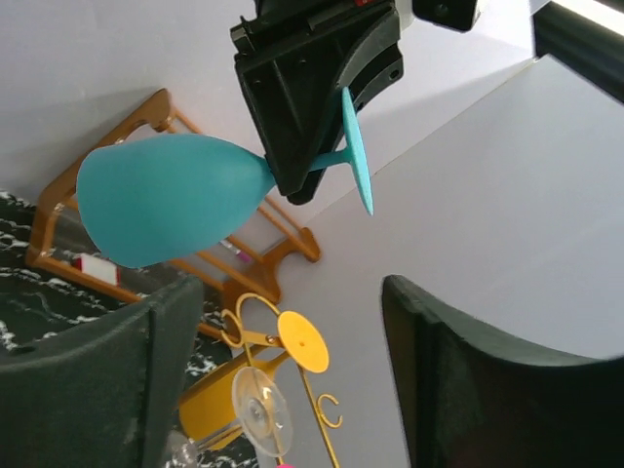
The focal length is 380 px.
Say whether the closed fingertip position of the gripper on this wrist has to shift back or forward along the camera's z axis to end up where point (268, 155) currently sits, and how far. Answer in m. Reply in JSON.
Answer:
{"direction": "forward", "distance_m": 0.079}

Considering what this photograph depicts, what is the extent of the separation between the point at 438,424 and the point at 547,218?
745 millimetres

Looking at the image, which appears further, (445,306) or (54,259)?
(54,259)

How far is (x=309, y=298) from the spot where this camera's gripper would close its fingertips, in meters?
0.761

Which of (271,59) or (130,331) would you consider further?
(271,59)

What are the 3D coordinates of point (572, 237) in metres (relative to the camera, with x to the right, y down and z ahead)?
(0.463, 0.000, 0.676)

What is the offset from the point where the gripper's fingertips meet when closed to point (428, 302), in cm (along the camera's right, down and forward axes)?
(4.1, 0.2, -4.1)

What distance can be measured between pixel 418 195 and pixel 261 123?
688 mm

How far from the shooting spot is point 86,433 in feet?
0.226

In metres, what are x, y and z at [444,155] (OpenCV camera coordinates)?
(0.298, -0.186, 0.867)

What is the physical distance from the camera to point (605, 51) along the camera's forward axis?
2280mm

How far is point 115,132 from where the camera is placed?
64.6 centimetres

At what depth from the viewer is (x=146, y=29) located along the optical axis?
1.860 feet

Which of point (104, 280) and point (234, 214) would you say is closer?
point (234, 214)

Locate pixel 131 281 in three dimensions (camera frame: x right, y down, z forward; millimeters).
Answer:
(-358, 86, 752)

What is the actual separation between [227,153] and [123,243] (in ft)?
0.274

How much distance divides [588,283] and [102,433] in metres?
0.754

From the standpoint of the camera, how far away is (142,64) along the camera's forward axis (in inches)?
23.59

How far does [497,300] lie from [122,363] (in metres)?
0.728

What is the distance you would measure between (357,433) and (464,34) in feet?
2.622

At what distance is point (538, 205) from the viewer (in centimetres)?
72.6

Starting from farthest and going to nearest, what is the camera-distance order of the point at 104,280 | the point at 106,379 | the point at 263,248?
the point at 263,248 > the point at 104,280 > the point at 106,379

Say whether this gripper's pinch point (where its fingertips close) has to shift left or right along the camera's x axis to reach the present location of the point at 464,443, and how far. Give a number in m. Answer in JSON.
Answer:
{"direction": "right", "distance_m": 0.039}

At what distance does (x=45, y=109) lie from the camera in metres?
0.600

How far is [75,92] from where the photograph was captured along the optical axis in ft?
1.953

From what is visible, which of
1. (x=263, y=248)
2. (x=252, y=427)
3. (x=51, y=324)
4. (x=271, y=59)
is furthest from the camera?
(x=263, y=248)

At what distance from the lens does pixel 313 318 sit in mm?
874
